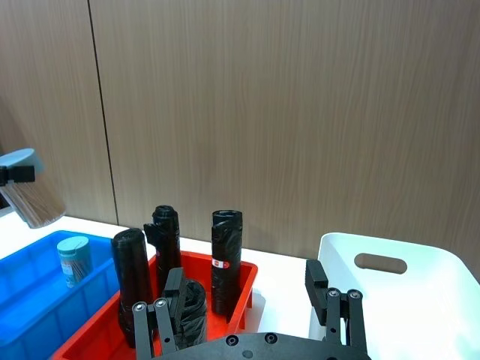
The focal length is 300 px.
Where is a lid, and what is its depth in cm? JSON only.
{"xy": [70, 245], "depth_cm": 50.2}
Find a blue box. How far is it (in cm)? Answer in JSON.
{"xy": [42, 294], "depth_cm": 50.6}
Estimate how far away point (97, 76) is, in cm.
65.3
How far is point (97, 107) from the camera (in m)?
0.676
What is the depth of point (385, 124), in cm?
51.1
